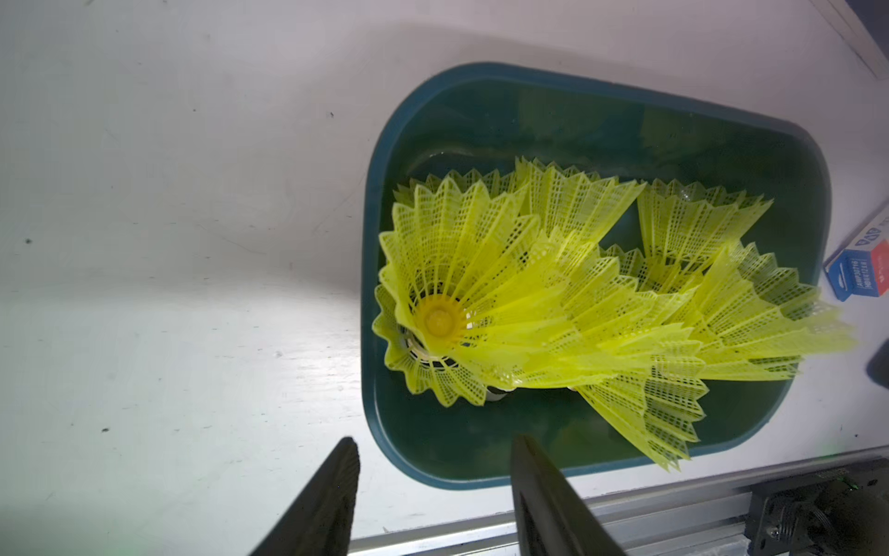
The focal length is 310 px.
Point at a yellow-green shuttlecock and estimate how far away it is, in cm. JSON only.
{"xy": [473, 286], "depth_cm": 13.8}
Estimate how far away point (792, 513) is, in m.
0.29
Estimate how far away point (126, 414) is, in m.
0.16
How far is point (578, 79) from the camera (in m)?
0.12
